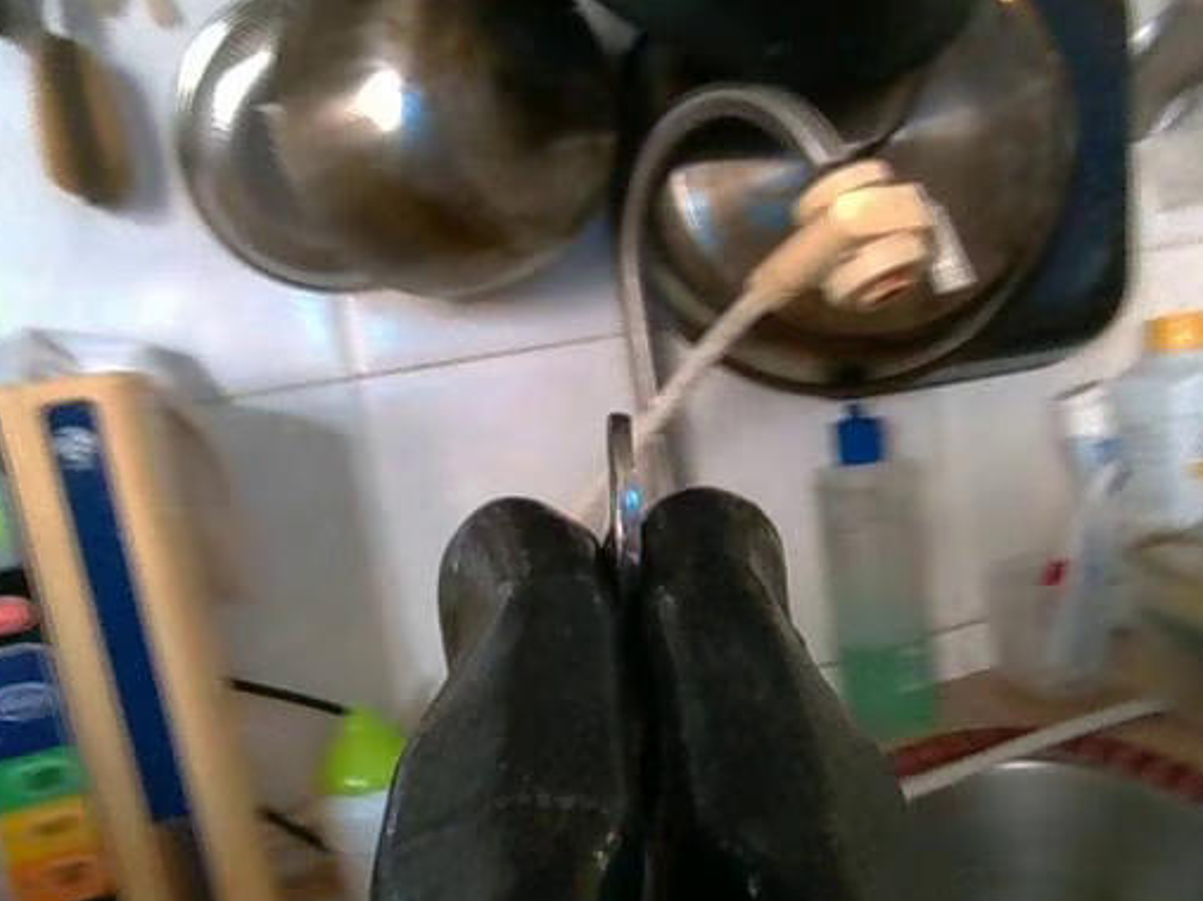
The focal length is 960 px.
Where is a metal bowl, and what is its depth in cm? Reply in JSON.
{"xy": [442, 117], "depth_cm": 41.5}
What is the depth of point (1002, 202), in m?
0.542
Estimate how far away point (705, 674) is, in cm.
7.1
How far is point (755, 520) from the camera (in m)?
0.098
